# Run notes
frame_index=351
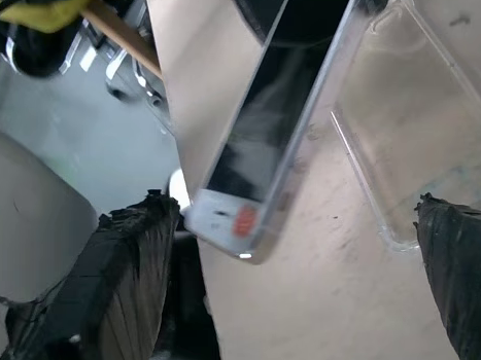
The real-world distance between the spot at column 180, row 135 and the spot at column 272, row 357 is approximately 161 millimeters.
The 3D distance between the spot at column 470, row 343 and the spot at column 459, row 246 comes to 18 millimeters.
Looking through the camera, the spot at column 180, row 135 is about 287 millimeters away.
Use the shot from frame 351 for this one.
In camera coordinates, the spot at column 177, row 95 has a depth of 300 millimeters.
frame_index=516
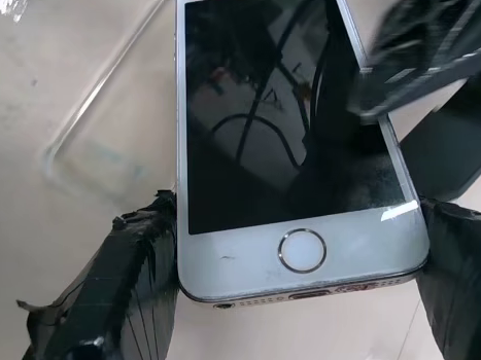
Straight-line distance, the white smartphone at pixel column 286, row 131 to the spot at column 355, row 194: 24 millimeters.
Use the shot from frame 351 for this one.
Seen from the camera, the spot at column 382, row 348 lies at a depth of 158 millimeters.
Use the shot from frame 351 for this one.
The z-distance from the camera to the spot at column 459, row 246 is 79 millimeters.
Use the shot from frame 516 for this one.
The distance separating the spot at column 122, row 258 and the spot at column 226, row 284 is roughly 25 millimeters.
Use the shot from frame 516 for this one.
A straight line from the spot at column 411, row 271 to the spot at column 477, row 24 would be 53 millimeters long.
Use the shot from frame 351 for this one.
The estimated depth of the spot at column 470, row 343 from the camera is 73 millimeters.
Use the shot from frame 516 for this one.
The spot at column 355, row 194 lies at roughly 90 millimeters from the camera.
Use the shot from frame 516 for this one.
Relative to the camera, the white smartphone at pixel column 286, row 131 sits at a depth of 102 millimeters.
